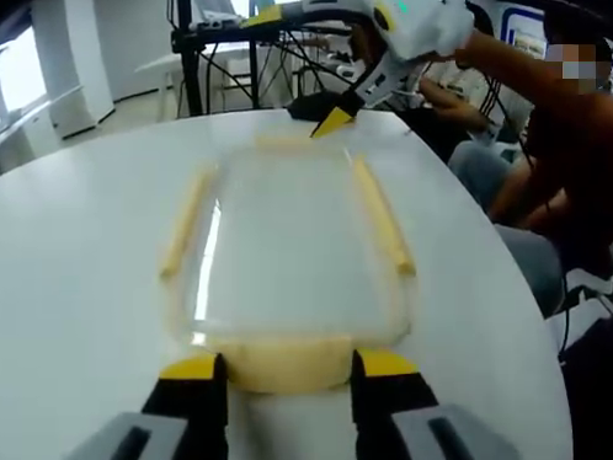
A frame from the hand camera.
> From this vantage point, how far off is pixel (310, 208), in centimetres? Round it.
19 centimetres
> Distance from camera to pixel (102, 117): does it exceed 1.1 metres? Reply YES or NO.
YES
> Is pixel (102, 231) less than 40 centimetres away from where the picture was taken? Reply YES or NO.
YES
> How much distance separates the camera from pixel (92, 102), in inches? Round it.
88 inches
